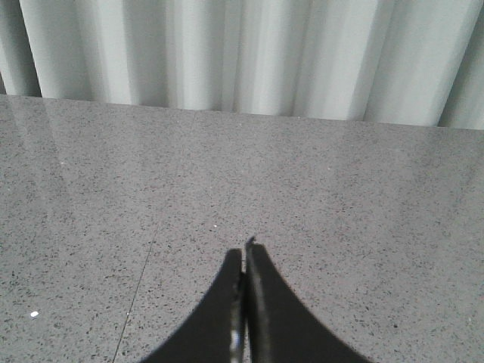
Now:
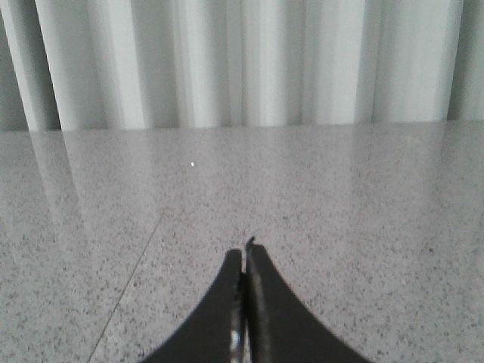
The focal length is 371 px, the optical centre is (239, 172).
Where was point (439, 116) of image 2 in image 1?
[432, 122]
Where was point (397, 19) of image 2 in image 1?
[408, 17]
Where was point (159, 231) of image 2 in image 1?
[147, 279]
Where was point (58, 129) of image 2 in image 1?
[39, 96]
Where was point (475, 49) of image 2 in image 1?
[481, 58]
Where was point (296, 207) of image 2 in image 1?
[278, 255]
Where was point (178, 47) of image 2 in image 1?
[170, 23]
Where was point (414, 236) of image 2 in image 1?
[383, 308]
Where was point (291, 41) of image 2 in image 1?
[293, 31]
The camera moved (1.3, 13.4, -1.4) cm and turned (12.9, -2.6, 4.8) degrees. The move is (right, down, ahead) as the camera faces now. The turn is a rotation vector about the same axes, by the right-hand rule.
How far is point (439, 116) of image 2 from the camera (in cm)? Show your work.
In image 1: (432, 122)
Lens distortion: small
Without the rotation = (432, 122) rotated by (-12.9, 2.6, -4.8) degrees = (450, 189)
Shift in y = 189 − 116 = 73 px
Pixels from centre = 189 − 172 = 17 px
Depth = (focal length × move down − pixels from centre × move ahead) / shift = (371 × 13.4 − 17 × (-1.4)) / 73 = (4971.4 − (-23.8)) / 73 = 4995.2 / 73 = 68.4 cm
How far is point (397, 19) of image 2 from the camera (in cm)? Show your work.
In image 1: (408, 17)
Lens distortion: small
Without the rotation = (408, 17) rotated by (-12.9, 2.6, -4.8) degrees = (407, 93)
Shift in y = 93 − 19 = 74 px
Pixels from centre = 93 − 172 = -79 px
Depth = (focal length × move down − pixels from centre × move ahead) / shift = (371 × 13.4 − (-79) × (-1.4)) / 74 = (4971.4 − 110.6) / 74 = 4860.8 / 74 = 65.7 cm
